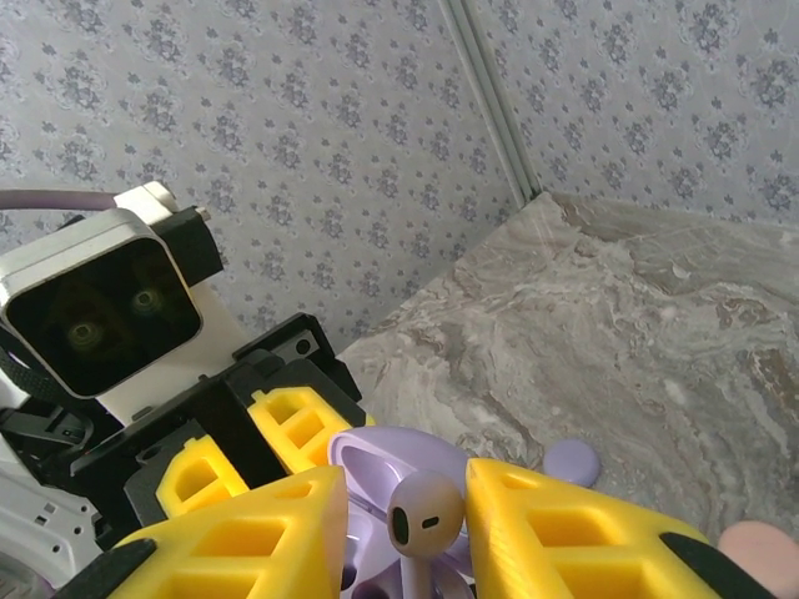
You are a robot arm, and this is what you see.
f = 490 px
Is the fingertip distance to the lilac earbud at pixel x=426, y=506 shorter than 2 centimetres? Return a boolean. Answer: true
